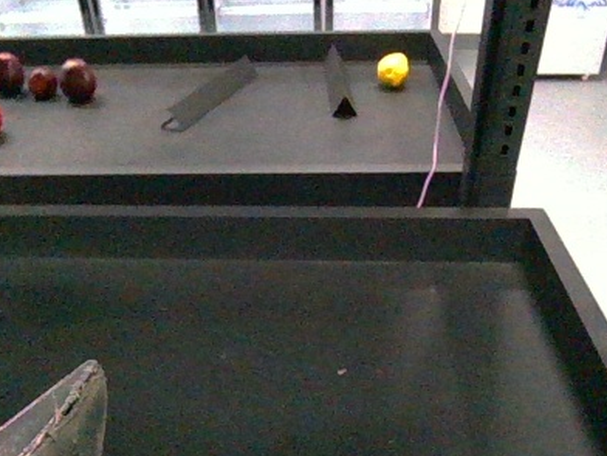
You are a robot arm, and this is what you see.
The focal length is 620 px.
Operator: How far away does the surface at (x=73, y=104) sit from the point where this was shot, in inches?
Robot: 52 inches
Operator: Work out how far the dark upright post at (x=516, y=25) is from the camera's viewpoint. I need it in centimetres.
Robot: 68 centimetres
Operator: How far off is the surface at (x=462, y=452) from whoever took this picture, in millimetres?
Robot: 559 millimetres
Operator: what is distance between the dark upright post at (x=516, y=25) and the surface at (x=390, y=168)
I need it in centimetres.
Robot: 27 centimetres
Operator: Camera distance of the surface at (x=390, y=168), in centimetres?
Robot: 88 centimetres
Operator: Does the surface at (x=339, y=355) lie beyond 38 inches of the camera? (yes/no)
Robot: no
